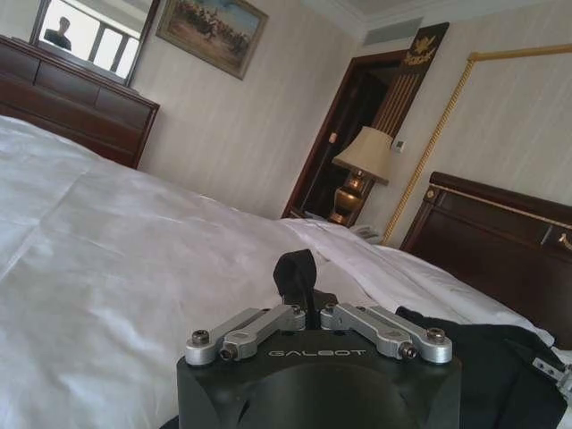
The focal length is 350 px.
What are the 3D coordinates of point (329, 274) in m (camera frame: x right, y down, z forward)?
(0.125, 0.167, 1.065)

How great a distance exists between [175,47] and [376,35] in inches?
72.83

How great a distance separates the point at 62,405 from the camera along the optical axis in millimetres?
295

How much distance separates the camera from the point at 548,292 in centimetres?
152.7

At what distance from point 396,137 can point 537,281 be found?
1459mm

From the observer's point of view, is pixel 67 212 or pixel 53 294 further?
pixel 67 212

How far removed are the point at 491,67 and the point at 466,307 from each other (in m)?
1.748

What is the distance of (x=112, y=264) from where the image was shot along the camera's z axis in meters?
0.546

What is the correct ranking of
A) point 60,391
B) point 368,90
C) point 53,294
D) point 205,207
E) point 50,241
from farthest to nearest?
point 368,90 → point 205,207 → point 50,241 → point 53,294 → point 60,391

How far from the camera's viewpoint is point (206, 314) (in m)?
0.532

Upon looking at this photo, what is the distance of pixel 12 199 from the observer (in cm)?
60.5

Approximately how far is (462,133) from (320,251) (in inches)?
55.71

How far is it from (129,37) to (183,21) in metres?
0.460

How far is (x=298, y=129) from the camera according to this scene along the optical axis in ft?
11.922

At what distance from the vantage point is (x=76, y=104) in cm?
240.5

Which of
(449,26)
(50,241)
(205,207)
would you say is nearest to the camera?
(50,241)

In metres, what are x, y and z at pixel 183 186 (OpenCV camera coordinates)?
(-0.995, -0.318, 3.363)

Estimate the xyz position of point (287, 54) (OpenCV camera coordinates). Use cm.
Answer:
(-0.6, -157.3, 335.1)

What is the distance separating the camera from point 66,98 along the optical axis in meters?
2.375

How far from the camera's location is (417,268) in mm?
1666

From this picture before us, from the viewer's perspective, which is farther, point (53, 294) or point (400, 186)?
point (400, 186)

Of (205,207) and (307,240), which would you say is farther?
(307,240)

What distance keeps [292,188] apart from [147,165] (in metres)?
1.473
